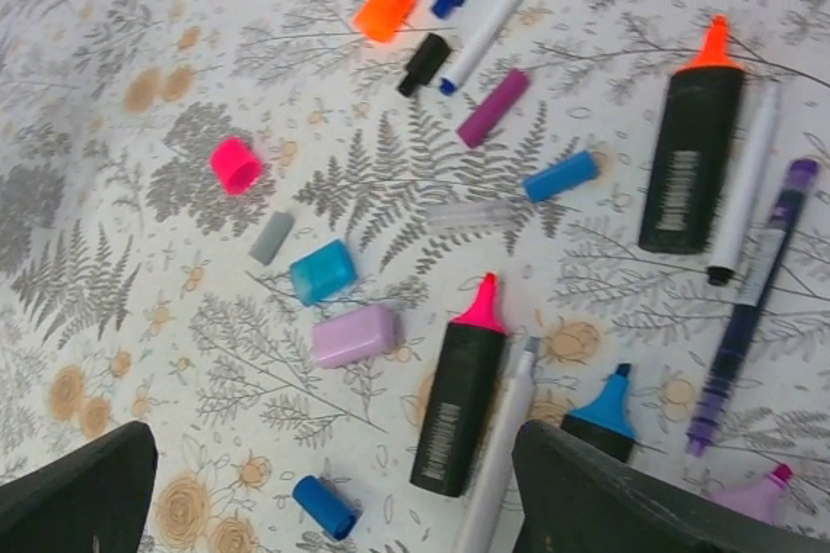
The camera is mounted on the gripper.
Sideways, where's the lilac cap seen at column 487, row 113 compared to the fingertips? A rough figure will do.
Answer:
7 cm to the right
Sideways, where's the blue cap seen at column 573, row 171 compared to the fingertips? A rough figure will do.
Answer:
10 cm to the right
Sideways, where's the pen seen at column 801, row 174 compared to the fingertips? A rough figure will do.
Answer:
17 cm to the right
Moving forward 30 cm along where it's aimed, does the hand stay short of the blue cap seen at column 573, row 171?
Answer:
no
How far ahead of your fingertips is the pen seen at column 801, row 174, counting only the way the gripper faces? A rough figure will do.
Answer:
12 cm
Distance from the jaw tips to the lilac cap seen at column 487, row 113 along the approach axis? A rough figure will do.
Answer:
20 cm
